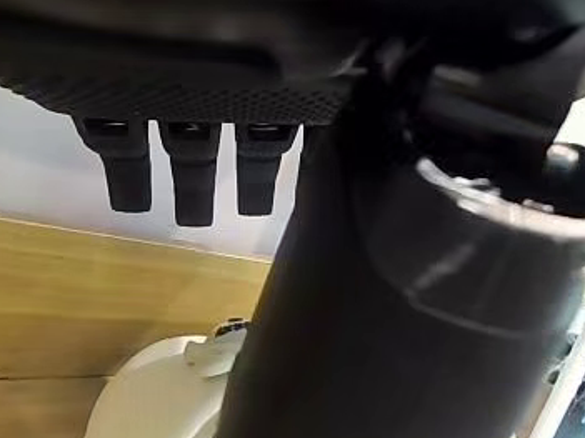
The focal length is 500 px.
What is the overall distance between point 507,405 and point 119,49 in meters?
0.065

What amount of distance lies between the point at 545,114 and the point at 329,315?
3.4 centimetres

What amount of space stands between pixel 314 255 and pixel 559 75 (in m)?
0.034

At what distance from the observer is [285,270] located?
2.81 inches

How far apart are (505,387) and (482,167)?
1.08 inches

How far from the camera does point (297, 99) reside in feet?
0.243

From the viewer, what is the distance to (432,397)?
65mm

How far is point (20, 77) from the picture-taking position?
63 millimetres

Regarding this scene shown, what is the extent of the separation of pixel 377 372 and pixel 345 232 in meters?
0.018

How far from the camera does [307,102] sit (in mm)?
75

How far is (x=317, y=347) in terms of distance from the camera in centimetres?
6.6

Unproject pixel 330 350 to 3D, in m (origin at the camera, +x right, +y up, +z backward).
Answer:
(0.005, -0.017, -0.065)

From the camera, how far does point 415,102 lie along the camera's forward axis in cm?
5.9

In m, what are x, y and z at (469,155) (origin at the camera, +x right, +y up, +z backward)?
(0.021, 0.008, -0.062)

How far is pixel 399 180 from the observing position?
5.7 cm

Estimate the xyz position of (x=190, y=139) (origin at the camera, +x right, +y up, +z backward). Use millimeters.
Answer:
(-30, 24, -147)

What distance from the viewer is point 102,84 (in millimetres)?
66
